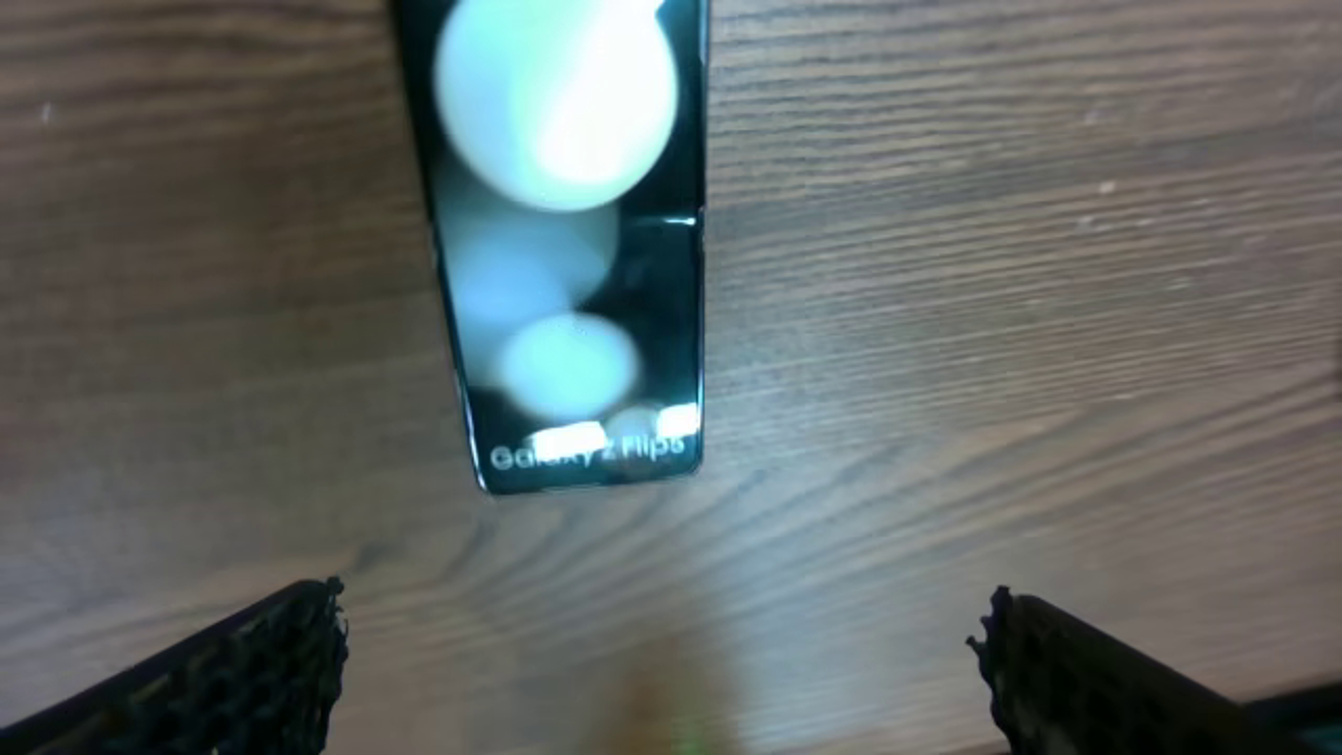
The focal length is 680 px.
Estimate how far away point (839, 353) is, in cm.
21.4
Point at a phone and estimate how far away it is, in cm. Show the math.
Pixel: (556, 133)
Edges: (435, 247), (701, 247)
Size in the image = 701 - 435 = 266 px
Real size ~ 6.9 cm
Depth = focal length * real size / size in the image = 680 * 6.9 / 266 = 17.6 cm
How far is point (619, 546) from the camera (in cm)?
24.0
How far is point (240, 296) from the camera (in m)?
0.18
